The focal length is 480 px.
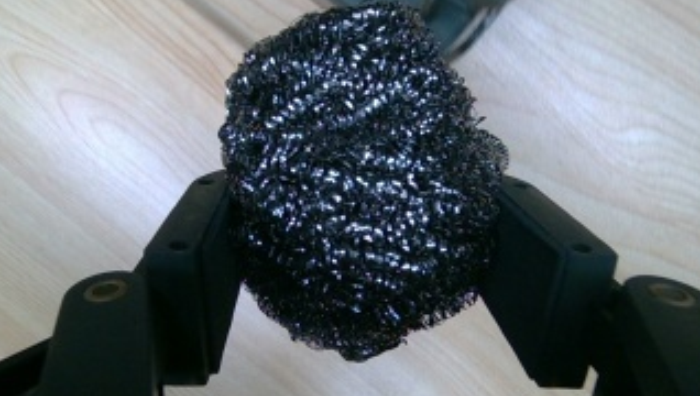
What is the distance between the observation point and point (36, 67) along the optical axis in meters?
0.222

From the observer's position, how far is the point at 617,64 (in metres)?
0.224

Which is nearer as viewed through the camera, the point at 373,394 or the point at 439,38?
the point at 439,38

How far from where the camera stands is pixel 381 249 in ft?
0.232

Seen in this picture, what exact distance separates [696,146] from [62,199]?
0.301 meters

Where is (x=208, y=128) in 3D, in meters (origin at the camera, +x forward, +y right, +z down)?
(0.225, -0.068, -0.033)

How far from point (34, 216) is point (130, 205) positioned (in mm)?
51

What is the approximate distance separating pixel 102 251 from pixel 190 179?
0.058 meters

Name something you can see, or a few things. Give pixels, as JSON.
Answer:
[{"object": "steel wool scourer", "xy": [362, 172]}]

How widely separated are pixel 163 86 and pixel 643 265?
0.791 ft

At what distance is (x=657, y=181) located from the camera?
22.8 centimetres

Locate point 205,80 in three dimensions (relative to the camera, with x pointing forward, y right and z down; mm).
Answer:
(223, -69, -56)

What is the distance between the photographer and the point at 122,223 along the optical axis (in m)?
0.228

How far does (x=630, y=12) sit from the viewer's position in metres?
0.222

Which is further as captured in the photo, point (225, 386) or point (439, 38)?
point (225, 386)

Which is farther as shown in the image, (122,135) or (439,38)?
(122,135)

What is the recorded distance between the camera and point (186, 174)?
22.7cm

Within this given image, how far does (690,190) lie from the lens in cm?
22.9
